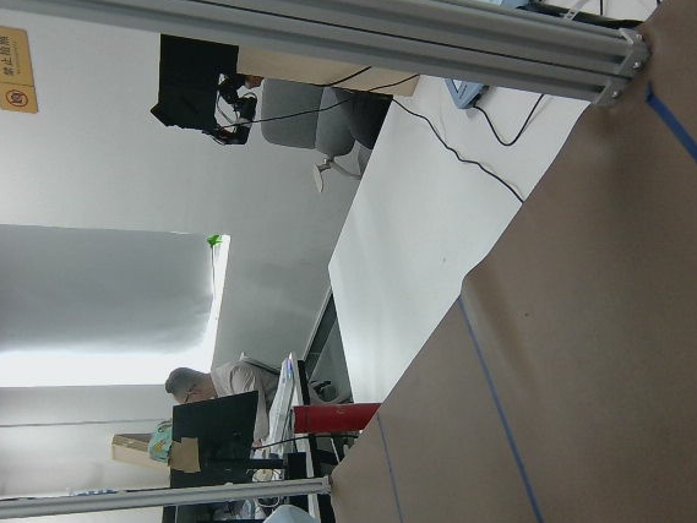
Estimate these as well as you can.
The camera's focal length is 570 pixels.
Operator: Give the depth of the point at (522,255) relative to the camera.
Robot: The point at (522,255) sits about 706 millimeters away.
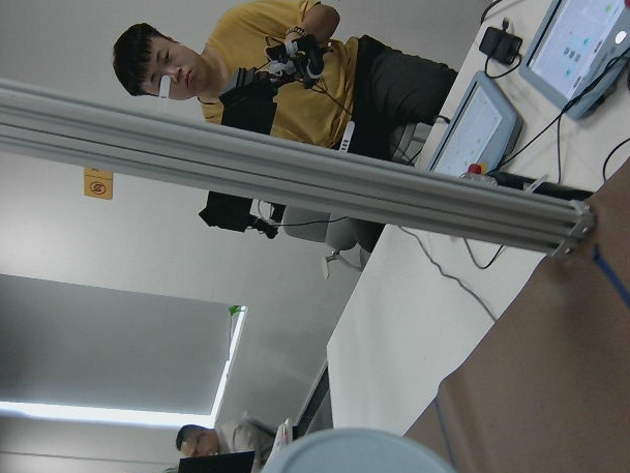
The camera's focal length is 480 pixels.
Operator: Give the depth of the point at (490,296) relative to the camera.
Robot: The point at (490,296) sits about 907 millimeters away.
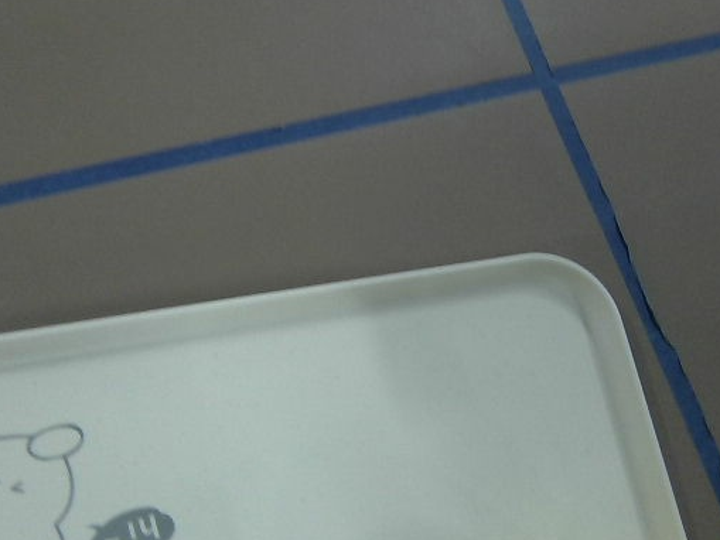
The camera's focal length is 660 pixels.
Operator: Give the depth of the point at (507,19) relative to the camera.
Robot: The point at (507,19) sits about 331 millimeters away.
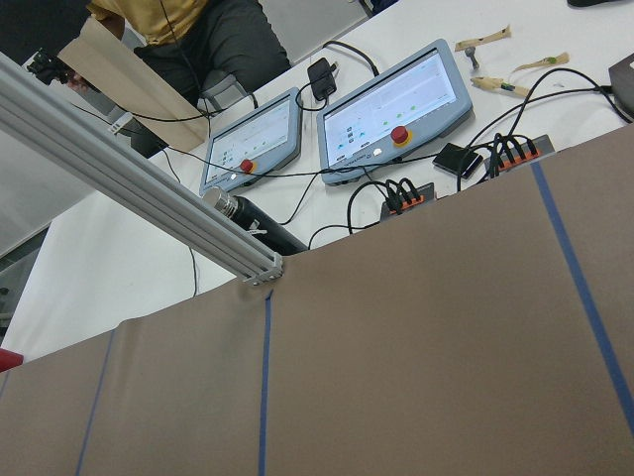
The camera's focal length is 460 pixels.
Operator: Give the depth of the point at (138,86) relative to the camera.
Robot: The point at (138,86) sits about 1165 millimeters away.
